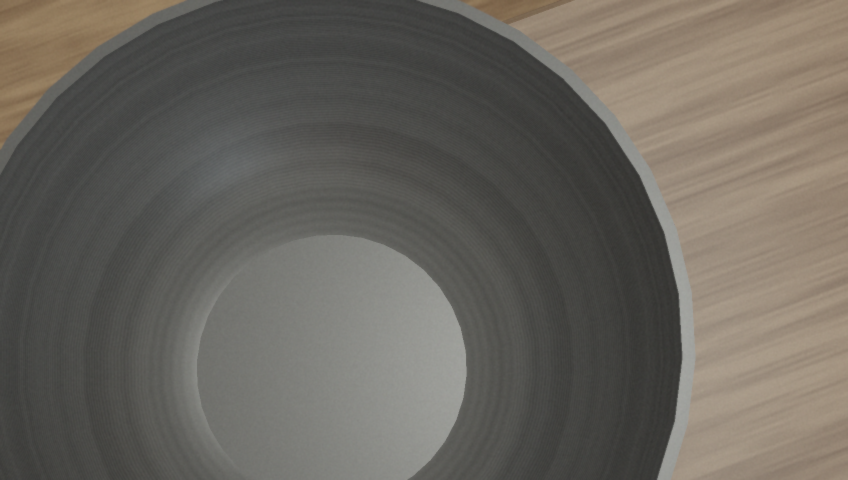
The camera is separated from the spot at pixel (556, 270) by 0.52 meters.
The spot at pixel (15, 162) sits 0.48 meters from the camera.
The distance of the spot at pixel (556, 270) from the spot at pixel (15, 162) is about 0.14 meters.
Going straight from the spot at pixel (491, 160) to the spot at pixel (322, 326) covers 0.06 meters.
The spot at pixel (131, 276) sits 0.53 meters from the camera.
The z-distance from the camera to the spot at pixel (491, 160) is 0.52 meters.
The straight-line distance between the spot at pixel (94, 242) and the spot at pixel (700, 304) is 0.16 meters.
From where the picture was taken, the spot at pixel (700, 304) is about 0.54 meters away.
